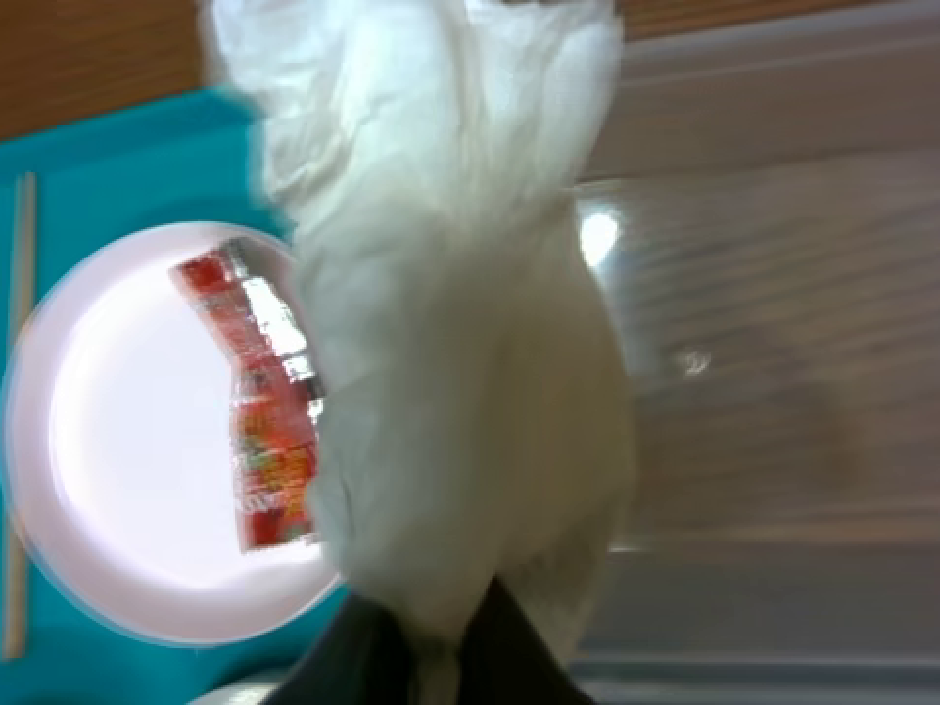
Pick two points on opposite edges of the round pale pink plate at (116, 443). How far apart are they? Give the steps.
Physical span: about 18.5 cm
Edges: (127, 237), (187, 644)
Span in the image = sqrt((187 - 127)^2 + (644 - 237)^2) = 411 px
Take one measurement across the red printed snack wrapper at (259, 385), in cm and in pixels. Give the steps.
Physical span: about 13.2 cm
Edges: (224, 247), (298, 538)
Span in the image = sqrt((298 - 224)^2 + (538 - 247)^2) = 300 px
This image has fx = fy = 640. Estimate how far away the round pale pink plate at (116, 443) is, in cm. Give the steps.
Distance = focal length * physical span / span in the image = 640 * 18.5 / 411 = 28.8 cm
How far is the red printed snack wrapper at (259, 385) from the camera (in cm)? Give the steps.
Distance = focal length * physical span / span in the image = 640 * 13.2 / 300 = 28.2 cm
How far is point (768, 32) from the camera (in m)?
0.265
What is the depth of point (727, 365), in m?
0.266
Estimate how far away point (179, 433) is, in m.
0.300
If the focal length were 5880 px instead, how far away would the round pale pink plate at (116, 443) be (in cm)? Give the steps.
Distance = focal length * physical span / span in the image = 5880 * 18.5 / 411 = 264.7 cm
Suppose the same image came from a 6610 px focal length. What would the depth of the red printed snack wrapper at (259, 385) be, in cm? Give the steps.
Distance = focal length * physical span / span in the image = 6610 * 13.2 / 300 = 290.8 cm
